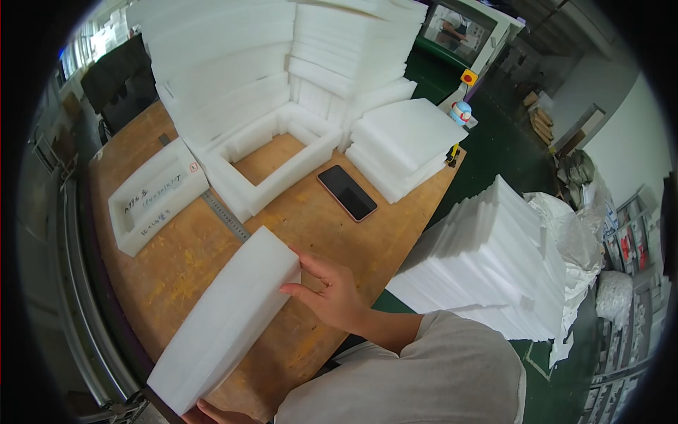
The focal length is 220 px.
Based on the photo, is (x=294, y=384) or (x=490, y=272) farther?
(x=490, y=272)

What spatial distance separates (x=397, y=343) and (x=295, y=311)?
213 millimetres

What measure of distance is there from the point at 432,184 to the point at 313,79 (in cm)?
46.3

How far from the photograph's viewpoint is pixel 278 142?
590mm

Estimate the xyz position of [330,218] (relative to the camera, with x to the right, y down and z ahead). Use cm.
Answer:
(-4.0, -1.8, 51.5)

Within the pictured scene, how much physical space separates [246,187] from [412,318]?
15.57 inches

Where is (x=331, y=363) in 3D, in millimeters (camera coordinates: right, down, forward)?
(-35, 317, 424)

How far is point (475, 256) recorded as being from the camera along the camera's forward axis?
1.780 ft

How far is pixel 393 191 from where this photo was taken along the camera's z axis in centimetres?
53.7

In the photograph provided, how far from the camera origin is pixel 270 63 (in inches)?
15.44

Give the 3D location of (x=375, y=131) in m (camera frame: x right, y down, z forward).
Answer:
(0.070, -0.226, 0.487)

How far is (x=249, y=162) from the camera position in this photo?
53.1 cm

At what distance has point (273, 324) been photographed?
386 mm

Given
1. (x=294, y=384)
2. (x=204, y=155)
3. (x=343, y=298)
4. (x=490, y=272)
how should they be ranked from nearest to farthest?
(x=343, y=298), (x=294, y=384), (x=204, y=155), (x=490, y=272)

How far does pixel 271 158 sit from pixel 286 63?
0.270m

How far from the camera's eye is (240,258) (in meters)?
0.245

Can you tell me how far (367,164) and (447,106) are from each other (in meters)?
0.506

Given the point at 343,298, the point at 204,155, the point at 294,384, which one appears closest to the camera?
the point at 343,298

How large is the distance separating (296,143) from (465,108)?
1.964ft

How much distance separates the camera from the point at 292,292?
27.2 centimetres

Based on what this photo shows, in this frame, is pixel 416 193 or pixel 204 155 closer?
pixel 204 155

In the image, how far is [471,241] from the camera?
55.9 cm
